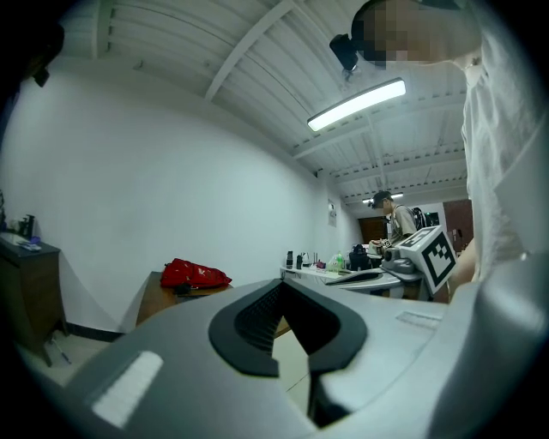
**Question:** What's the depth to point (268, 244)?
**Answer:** approximately 1.70 m

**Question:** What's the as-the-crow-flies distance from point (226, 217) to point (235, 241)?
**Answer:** approximately 0.28 m

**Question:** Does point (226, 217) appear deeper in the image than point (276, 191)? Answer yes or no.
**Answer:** no

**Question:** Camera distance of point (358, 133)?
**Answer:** approximately 1.55 m

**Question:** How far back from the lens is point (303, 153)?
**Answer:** approximately 2.22 m

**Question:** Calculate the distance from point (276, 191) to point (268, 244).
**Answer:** approximately 0.79 m

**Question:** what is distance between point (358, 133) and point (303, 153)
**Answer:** approximately 1.01 m

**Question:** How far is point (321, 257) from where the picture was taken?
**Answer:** approximately 2.43 m

